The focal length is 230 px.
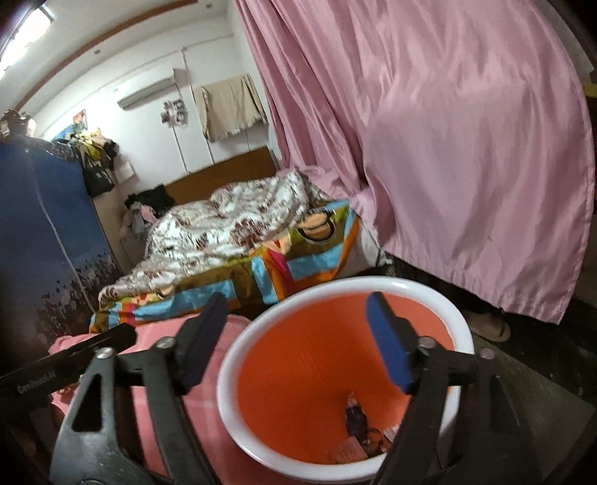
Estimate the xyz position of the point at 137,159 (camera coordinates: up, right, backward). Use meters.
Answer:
(0.953, -1.904, -2.199)

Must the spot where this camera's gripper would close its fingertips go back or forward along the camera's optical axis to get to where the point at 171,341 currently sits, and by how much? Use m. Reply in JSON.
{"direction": "back", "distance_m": 0.047}

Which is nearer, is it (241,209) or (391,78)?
(391,78)

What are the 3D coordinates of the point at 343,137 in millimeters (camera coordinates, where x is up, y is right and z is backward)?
(503, 249, -1065)

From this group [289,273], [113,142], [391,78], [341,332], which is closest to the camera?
[341,332]

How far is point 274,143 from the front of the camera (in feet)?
8.454

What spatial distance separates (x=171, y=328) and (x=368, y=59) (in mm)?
856

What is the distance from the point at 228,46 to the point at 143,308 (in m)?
3.251

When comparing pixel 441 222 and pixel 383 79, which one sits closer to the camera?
pixel 441 222

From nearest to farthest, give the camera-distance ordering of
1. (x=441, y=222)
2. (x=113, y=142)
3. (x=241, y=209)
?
(x=441, y=222) < (x=241, y=209) < (x=113, y=142)

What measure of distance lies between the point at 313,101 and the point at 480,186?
1.049 m

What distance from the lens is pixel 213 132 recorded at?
234.7 cm

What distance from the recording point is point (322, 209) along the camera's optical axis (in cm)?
92.2

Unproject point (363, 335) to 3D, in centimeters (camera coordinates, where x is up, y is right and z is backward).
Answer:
(-15.7, 11.2, -33.1)

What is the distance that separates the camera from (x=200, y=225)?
1.129 meters

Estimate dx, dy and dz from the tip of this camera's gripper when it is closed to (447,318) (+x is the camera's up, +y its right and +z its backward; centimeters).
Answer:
(-5.5, 17.1, -7.5)

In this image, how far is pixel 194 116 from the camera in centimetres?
231.8

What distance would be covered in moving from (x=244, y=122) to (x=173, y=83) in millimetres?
1138

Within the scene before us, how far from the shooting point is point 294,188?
1095mm

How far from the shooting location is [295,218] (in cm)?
96.8

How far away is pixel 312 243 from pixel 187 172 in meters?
2.326

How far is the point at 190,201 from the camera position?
2.428 m

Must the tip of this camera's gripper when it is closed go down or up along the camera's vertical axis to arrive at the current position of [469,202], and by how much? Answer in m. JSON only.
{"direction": "up", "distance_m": 0.097}

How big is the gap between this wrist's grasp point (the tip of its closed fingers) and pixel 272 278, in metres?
0.553

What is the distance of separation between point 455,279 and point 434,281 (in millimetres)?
104

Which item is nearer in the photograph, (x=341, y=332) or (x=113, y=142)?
(x=341, y=332)

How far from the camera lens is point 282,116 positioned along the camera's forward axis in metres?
1.645
